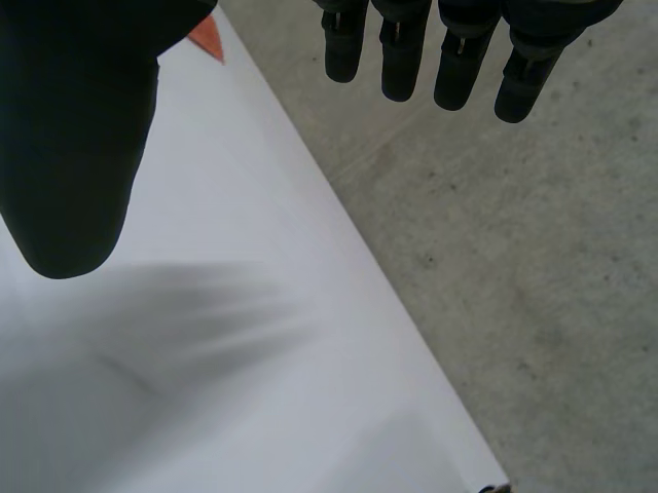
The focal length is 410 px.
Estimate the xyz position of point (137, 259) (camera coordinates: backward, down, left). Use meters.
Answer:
(-0.246, 0.010, 0.115)

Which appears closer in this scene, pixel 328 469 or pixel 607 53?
pixel 328 469

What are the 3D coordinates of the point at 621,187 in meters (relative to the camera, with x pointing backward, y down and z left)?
(-0.535, -0.074, -0.395)

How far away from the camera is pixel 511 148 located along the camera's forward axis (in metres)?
0.595

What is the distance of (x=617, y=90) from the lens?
0.540 meters

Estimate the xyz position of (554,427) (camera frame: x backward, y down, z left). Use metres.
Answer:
(-0.560, 0.258, -0.320)

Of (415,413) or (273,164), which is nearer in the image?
(415,413)

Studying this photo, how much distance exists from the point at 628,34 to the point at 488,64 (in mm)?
174

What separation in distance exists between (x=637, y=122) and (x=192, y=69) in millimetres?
579

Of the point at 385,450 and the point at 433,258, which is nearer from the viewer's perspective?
the point at 385,450

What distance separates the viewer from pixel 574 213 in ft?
1.828

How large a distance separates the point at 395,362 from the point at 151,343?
0.330 metres

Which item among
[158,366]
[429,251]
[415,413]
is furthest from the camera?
[429,251]

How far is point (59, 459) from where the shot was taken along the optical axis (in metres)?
0.155

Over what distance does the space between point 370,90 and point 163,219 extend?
20.12 inches

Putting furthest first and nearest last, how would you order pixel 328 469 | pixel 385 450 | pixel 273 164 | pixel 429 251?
pixel 429 251
pixel 273 164
pixel 385 450
pixel 328 469

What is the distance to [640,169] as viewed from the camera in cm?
52.6

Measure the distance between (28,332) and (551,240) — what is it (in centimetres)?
59.9

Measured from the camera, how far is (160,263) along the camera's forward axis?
26.0cm

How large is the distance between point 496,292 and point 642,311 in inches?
6.98

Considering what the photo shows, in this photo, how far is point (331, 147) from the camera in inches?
28.39

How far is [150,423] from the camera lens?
192mm

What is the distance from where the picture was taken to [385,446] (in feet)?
1.145
